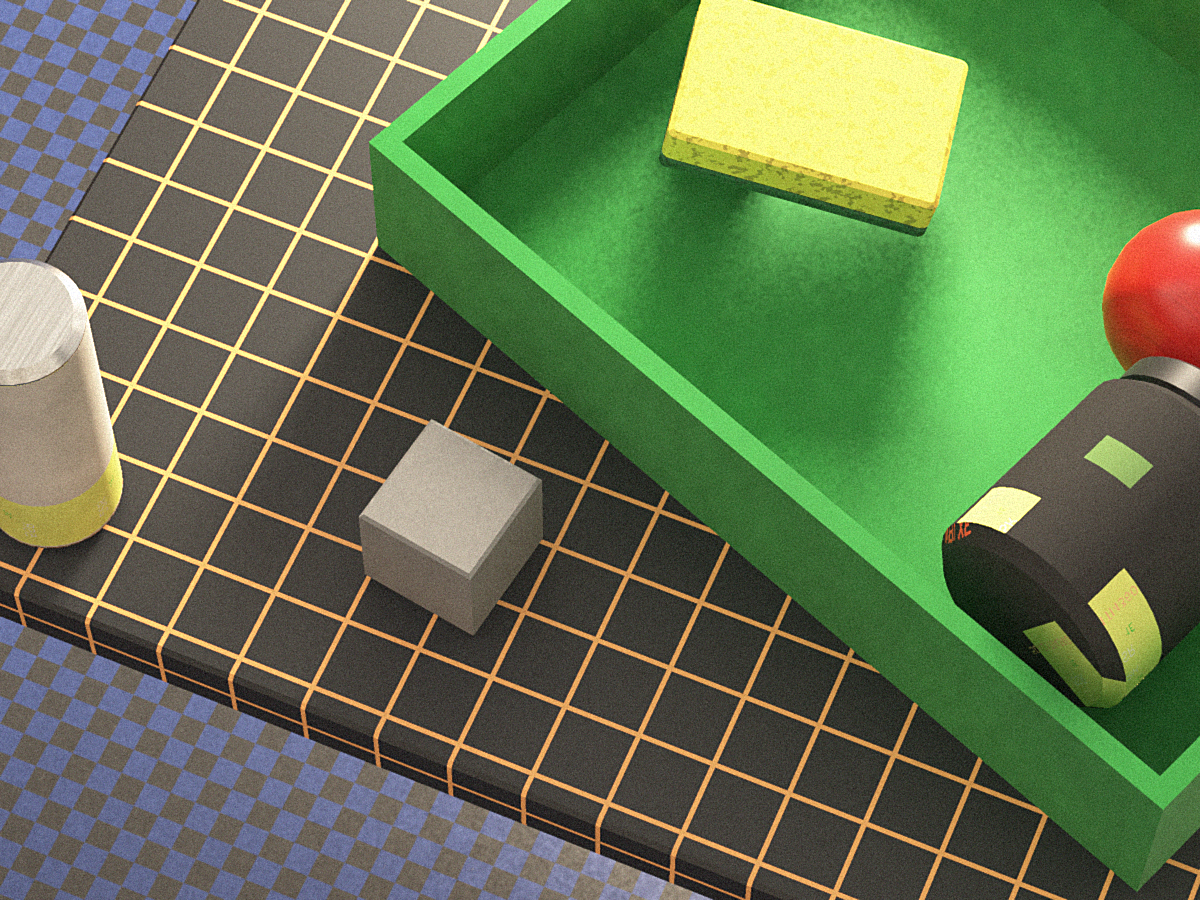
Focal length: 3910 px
the sponge at (814, 114) distance to camera - 1.53 meters
the cube at (452, 526) camera depth - 1.45 meters
estimated depth of the point at (181, 315) - 1.55 meters
